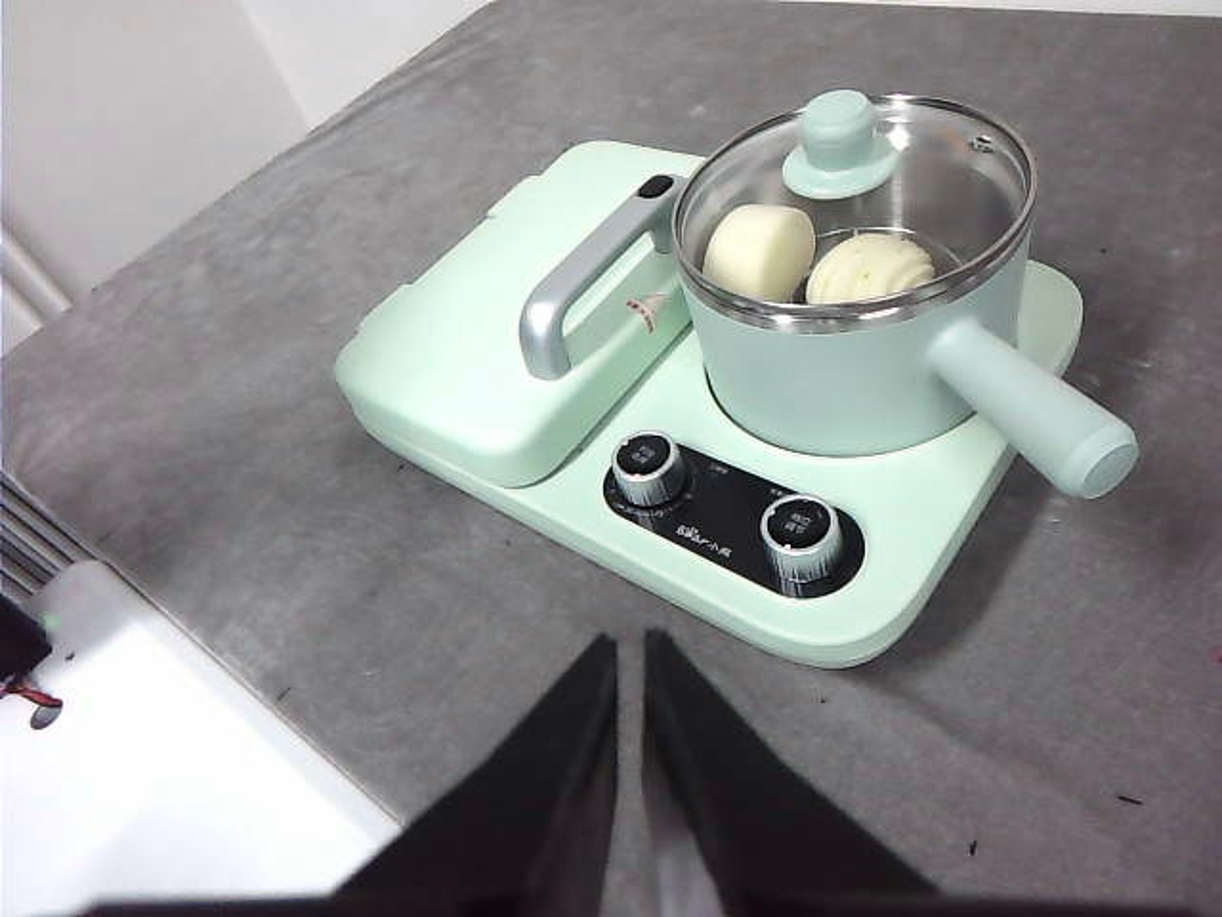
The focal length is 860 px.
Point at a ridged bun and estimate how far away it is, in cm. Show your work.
Location: (873, 268)
Endpoints: (808, 277), (930, 256)
Size in pixels = sqrt((930 - 808)**2 + (277 - 256)**2) = 124 px
Actual size ~ 5.4 cm
Depth = focal length * actual size / size in pixels = 860 * 5.4 / 124 = 37.5 cm
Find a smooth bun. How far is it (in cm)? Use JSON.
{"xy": [758, 251], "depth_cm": 41.1}
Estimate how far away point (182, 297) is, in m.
0.773
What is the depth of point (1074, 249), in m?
0.528
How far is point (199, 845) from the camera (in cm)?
41.7
